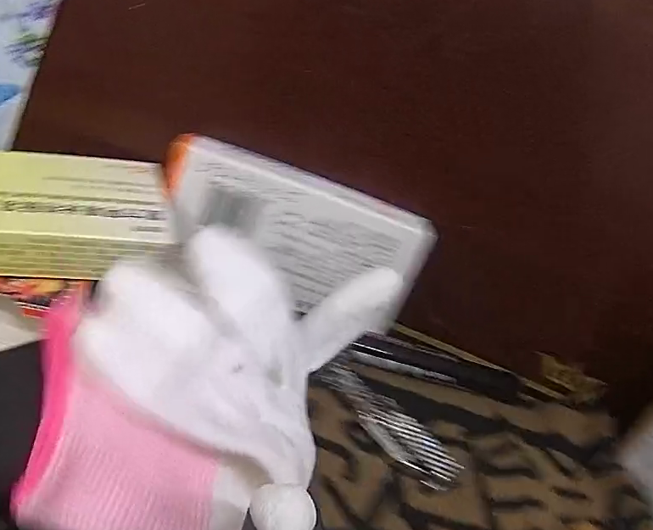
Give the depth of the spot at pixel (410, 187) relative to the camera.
Around 27 centimetres
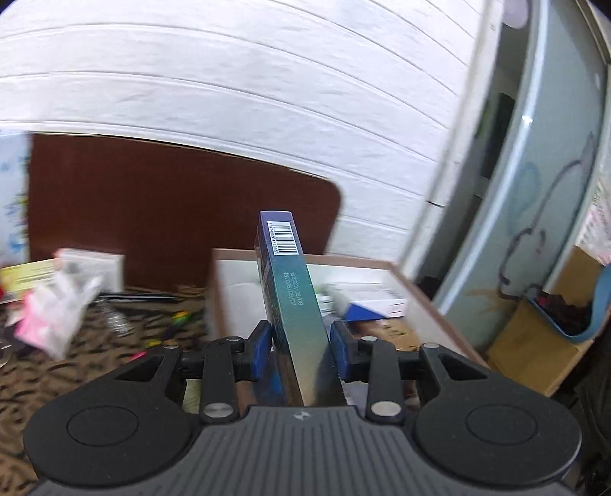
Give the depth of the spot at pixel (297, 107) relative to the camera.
Around 36 centimetres
